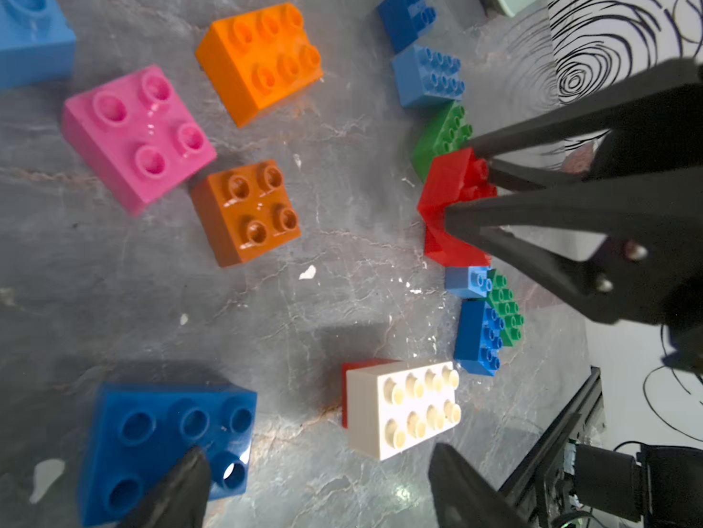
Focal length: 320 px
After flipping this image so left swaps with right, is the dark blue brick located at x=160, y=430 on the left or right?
right
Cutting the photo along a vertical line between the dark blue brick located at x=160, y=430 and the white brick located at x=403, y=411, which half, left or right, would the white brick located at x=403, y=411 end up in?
right
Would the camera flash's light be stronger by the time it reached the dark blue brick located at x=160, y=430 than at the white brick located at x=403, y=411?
yes
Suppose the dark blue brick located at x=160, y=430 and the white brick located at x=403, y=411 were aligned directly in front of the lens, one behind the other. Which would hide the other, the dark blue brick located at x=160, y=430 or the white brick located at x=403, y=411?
the dark blue brick
